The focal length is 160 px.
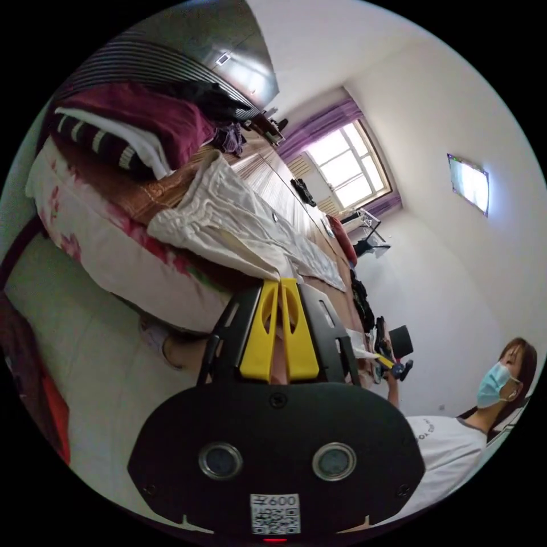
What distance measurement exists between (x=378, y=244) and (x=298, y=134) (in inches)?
164.90

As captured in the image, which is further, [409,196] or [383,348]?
[409,196]

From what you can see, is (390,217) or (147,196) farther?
(390,217)

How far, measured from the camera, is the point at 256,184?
86.9 cm

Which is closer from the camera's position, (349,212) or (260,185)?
(260,185)

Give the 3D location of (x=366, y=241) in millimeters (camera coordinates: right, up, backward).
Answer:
(2654, 1121, -4315)

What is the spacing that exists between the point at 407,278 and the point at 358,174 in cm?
418.2

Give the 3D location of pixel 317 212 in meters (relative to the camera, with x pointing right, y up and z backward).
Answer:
(0.631, 1.030, -2.349)

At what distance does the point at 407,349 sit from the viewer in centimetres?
254.0

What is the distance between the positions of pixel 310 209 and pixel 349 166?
483.5 cm

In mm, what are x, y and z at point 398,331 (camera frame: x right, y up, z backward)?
(2682, -1158, -2845)

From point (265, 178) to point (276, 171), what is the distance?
0.525m

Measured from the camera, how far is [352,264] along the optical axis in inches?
107.65

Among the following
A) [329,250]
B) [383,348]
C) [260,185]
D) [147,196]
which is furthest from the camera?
[329,250]

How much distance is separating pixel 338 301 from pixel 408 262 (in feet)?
16.048

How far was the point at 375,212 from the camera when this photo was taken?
5.467 metres

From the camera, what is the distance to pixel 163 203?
1.016ft

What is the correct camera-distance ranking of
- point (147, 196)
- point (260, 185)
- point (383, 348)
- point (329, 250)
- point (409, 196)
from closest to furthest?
1. point (147, 196)
2. point (260, 185)
3. point (383, 348)
4. point (329, 250)
5. point (409, 196)

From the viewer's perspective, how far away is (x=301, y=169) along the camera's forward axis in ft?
16.395

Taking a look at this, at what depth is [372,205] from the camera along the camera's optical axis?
5321mm

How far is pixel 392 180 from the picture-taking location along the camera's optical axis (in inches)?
180.88

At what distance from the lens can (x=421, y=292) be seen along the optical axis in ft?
11.517

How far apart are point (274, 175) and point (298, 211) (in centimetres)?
41.2
